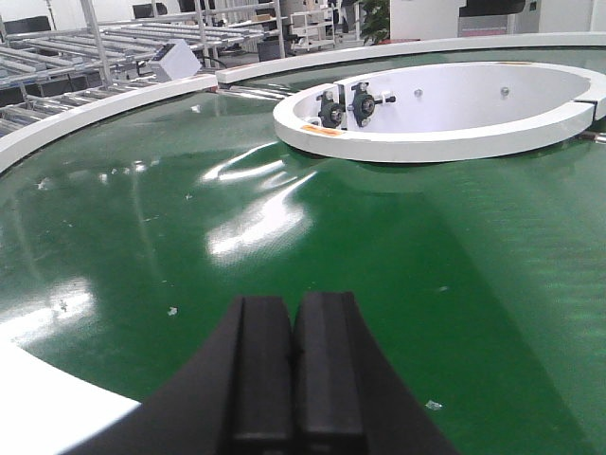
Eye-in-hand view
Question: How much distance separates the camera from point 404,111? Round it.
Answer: Around 45 inches

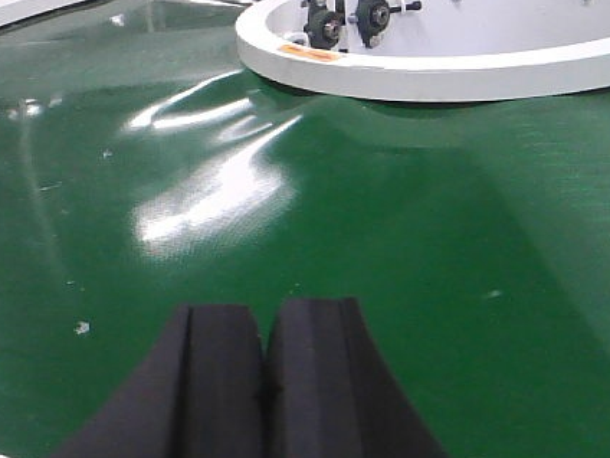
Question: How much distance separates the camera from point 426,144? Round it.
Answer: Around 23 inches

